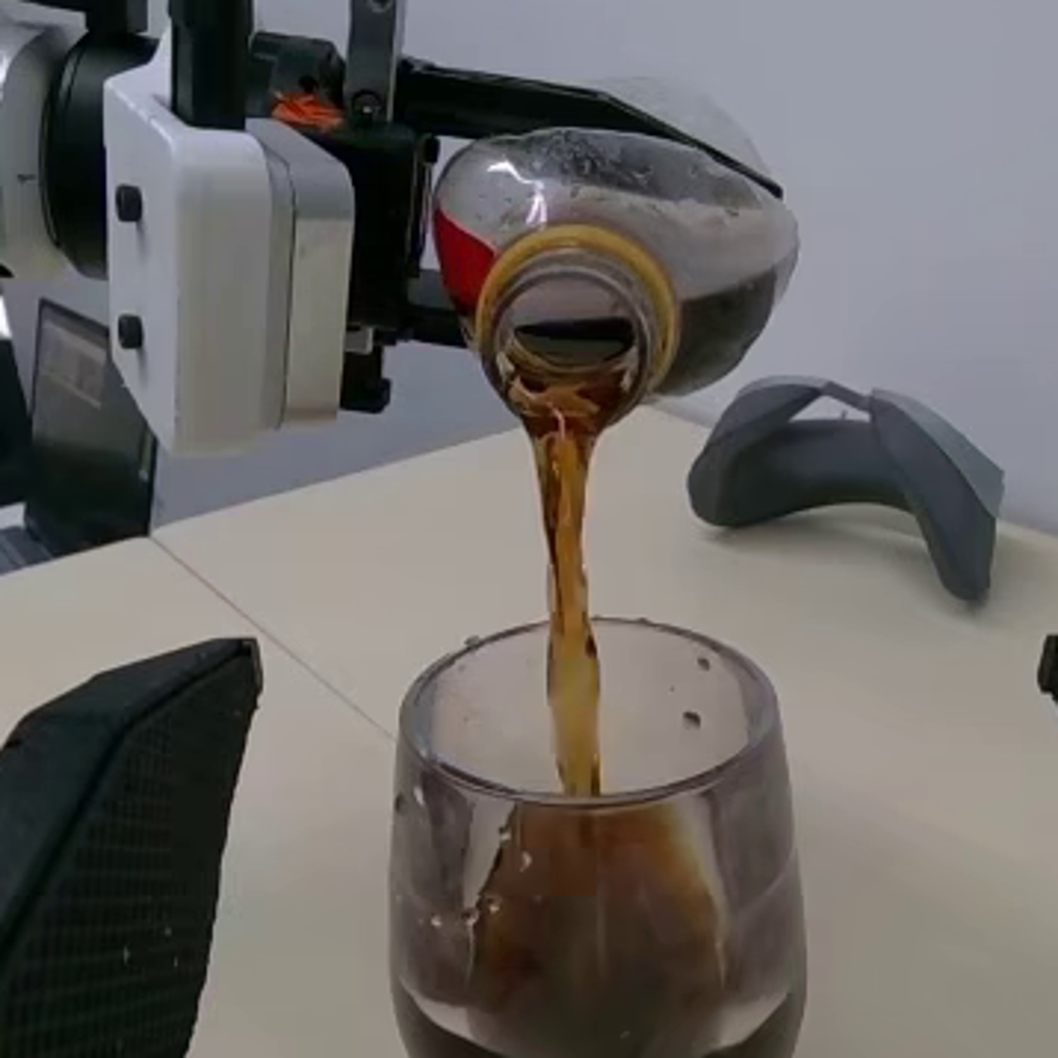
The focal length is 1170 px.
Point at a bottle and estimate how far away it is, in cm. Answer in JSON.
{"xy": [625, 255], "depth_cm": 16.4}
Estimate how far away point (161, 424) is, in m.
0.19
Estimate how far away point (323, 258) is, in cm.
18.3
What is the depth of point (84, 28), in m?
0.23
